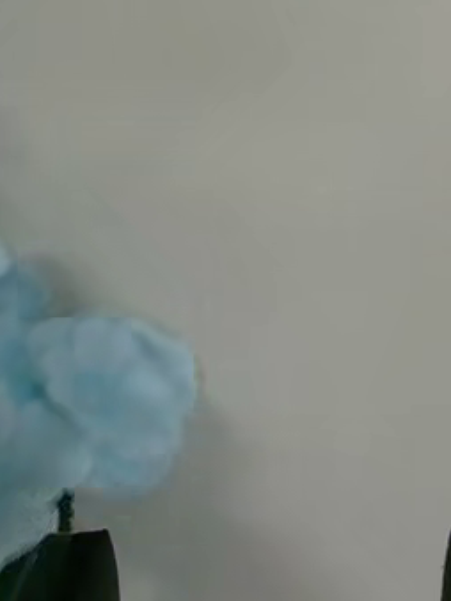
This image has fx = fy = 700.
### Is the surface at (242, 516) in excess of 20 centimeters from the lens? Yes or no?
Yes.

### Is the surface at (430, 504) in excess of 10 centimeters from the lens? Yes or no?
Yes.

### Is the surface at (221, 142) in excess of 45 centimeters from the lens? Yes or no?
No.

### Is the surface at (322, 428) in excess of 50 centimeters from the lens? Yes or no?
No.

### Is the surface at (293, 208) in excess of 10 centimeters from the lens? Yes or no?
Yes.

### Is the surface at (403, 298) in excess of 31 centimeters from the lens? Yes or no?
No.

